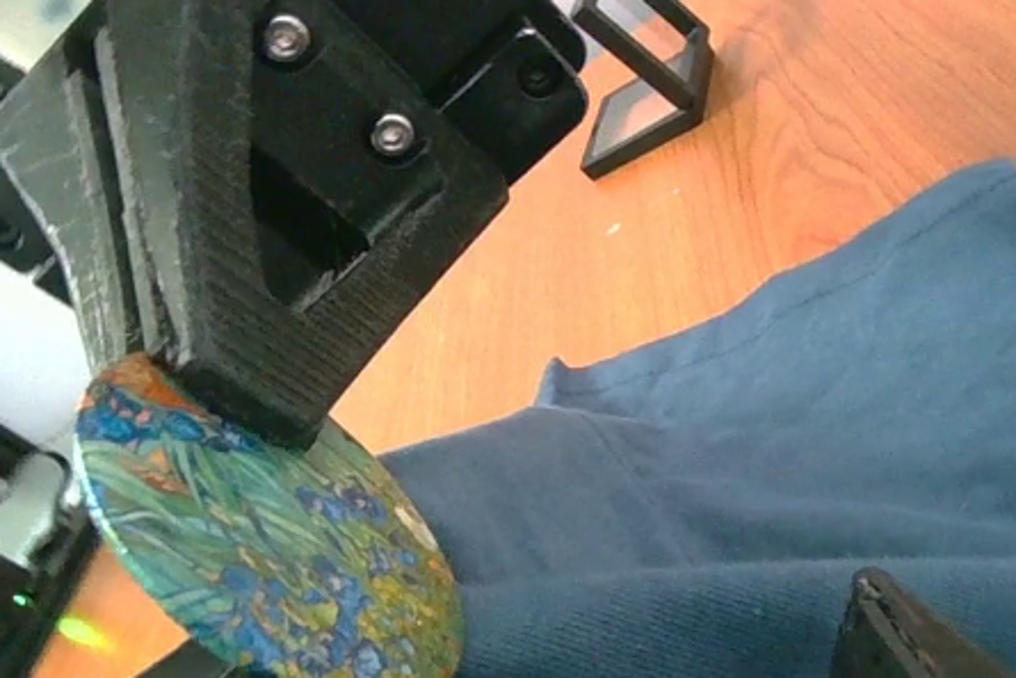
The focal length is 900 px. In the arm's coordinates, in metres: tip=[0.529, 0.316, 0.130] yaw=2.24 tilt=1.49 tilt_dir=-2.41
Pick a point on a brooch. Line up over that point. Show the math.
Brooch: at (275, 549)
Where the gripper would land: below the picture
Gap right in the picture ≈ -0.012 m
Gap up in the picture ≈ -0.010 m, ignoring height (the point only appears above the landing spot because of the viewpoint)
Picture right, in the arm's axes = (cos(yaw), sin(yaw)) = (cos(2.24), sin(2.24)) = (-0.620, 0.784)
Picture up, in the arm's axes = (-sin(yaw), cos(yaw)) = (-0.784, -0.620)
Move = gap right × picture right + gap up × picture up = -0.012 × (-0.620, 0.784) + (-0.010) × (-0.784, -0.620) = (0.015, -0.003) m
Target = tip + move = (0.529, 0.316) + (0.015, -0.003) = (0.544, 0.313) m
Length of the move = √(0.015² + (-0.003)²) = 0.015 m
Already lined up (within 0.02 m)? 0.015 < 0.02, so yes
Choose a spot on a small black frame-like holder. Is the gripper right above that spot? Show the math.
Small black frame-like holder: at (647, 58)
Where the gripper would land: below the picture
Gap right in the picture ≈ -0.015 m
Gap up in the picture ≈ 0.334 m
Picture right, in the arm's axes = (cos(yaw), sin(yaw)) = (cos(2.24), sin(2.24)) = (-0.620, 0.784)
Picture up, in the arm's axes = (-sin(yaw), cos(yaw)) = (-0.784, -0.620)
Move = gap right × picture right + gap up × picture up = -0.015 × (-0.620, 0.784) + 0.334 × (-0.784, -0.620) = (-0.253, -0.219) m
Target = tip + move = (0.529, 0.316) + (-0.253, -0.219) = (0.276, 0.097) m
Length of the move = √((-0.253)² + (-0.219)²) = 0.335 m
Lined up (within 0.02 m)? 0.335 ≥ 0.02, so no
